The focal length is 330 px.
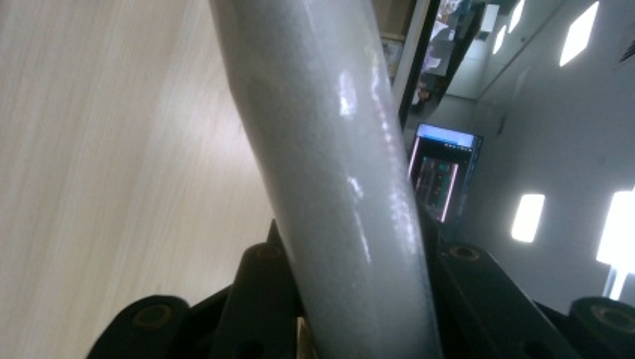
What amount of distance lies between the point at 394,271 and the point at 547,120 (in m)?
3.432

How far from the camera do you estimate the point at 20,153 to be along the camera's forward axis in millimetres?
158

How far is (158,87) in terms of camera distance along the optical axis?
234mm

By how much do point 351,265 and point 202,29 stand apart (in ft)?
0.870

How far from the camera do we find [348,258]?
0.061 m

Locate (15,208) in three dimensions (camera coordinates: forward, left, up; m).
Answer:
(0.163, 0.152, -0.014)

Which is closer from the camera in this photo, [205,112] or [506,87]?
[205,112]

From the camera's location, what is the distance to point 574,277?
2219mm

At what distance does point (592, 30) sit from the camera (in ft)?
8.397

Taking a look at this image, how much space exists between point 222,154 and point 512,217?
3246 mm

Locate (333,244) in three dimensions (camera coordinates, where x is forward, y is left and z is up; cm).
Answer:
(6.2, -0.3, -1.2)

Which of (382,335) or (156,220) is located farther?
(156,220)

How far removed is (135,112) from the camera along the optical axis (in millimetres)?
221

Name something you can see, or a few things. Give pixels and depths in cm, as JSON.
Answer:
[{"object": "pale bulge", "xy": [337, 172], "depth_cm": 6.0}, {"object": "lit screen", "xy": [438, 172], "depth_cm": 343.1}]

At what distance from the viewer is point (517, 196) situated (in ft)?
9.708

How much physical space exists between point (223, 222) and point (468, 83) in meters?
3.805

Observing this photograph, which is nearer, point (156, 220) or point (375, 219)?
point (375, 219)

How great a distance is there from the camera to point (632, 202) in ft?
6.404
